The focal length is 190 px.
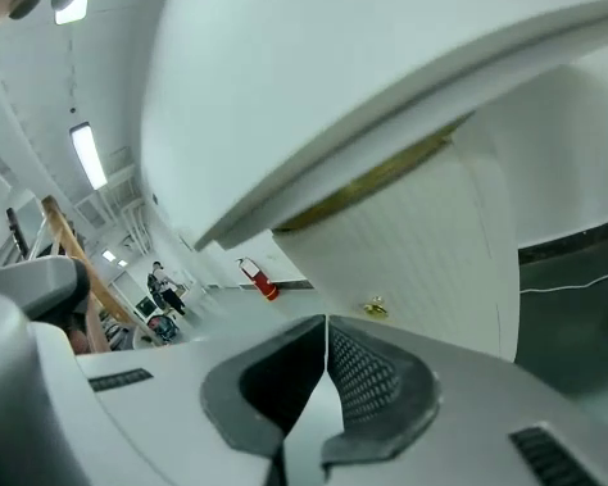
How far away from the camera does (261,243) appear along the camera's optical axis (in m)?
1.477

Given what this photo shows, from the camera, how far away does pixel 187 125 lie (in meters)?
1.073

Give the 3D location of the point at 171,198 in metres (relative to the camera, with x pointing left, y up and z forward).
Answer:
(1.600, 0.499, 2.100)

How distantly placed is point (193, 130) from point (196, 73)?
0.378m

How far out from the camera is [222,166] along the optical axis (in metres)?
1.136

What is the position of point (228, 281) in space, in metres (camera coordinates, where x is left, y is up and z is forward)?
(1.111, -0.573, 2.830)

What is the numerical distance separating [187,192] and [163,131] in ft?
1.954

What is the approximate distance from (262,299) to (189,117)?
1.692 meters

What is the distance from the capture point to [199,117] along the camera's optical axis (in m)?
0.965

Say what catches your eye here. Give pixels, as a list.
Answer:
- small gold knob [373, 308]

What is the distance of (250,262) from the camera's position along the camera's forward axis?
172.8 cm

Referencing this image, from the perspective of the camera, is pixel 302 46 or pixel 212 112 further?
pixel 212 112

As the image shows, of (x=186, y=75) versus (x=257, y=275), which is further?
(x=257, y=275)

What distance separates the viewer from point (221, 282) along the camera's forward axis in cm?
318.8

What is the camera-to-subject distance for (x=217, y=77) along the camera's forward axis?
719 millimetres

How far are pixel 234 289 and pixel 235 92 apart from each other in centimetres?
253.3

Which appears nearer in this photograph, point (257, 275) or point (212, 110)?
point (212, 110)

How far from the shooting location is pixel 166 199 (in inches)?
88.70
